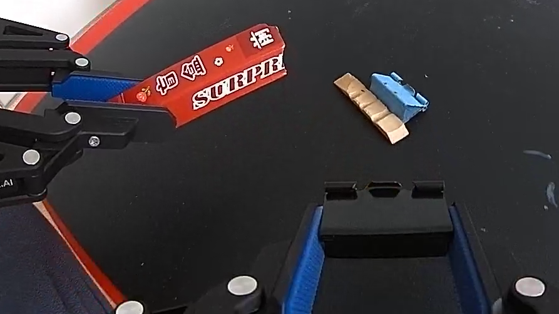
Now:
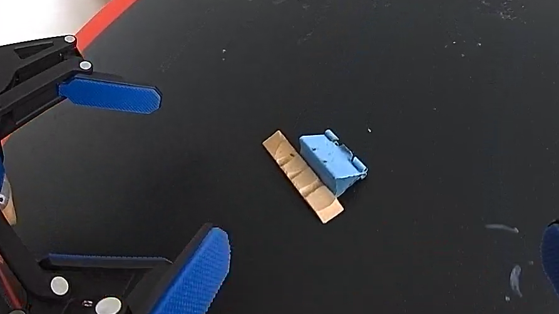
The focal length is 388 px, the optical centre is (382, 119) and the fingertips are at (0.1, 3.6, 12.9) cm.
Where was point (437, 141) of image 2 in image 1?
[483, 88]
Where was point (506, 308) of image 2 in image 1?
[544, 215]
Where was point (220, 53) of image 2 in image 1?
[285, 13]
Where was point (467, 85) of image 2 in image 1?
[503, 50]
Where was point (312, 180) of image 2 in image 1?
[382, 109]
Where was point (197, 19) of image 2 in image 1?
out of view
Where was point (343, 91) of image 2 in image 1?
[402, 46]
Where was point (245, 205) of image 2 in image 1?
[323, 130]
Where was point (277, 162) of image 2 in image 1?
[349, 96]
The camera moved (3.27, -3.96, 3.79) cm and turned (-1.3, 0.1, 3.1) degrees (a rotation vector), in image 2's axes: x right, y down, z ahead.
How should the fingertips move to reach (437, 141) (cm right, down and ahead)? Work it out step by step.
In image 1: (483, 88)
Lens distortion: small
Without the rotation = (483, 88) rotated by (1.3, -0.1, -3.1) degrees = (480, 74)
Shift in y = 74 - 141 = -67 px
Pixels from centre = 74 - 119 = -45 px
Depth = (focal length * move down - pixels from centre * move ahead) / shift = (388 * (-3.96) - (-45) * 3.79) / (-67) = (-1536.48 - (-170.55)) / (-67) = -1365.93 / (-67) = 20.4 cm
Right of the camera = (x - centre x) * depth / focal length = (437 - 382) * 20.4 / 388 = 2.9 cm
Down from the camera = (y - centre y) * depth / focal length = (141 - 119) * 20.4 / 388 = 1.2 cm
Offset = (right, down, depth) - fingertips = (2.9, 1.2, 20.4) - (0.1, 3.6, 12.9) = (2.8, -2.4, 7.5) cm
Between the fingers? no
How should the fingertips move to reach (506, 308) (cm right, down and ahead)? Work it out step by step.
In image 1: (544, 215)
Lens distortion: too large to triangulate
Depth ≈ 14.3 cm
Right of the camera ≈ 5.2 cm
Down from the camera ≈ 8.0 cm
Offset = (right, down, depth) - fingertips = (5.2, 8.0, 14.3) - (0.1, 3.6, 12.9) = (5.1, 4.4, 1.4) cm
Between the fingers? no
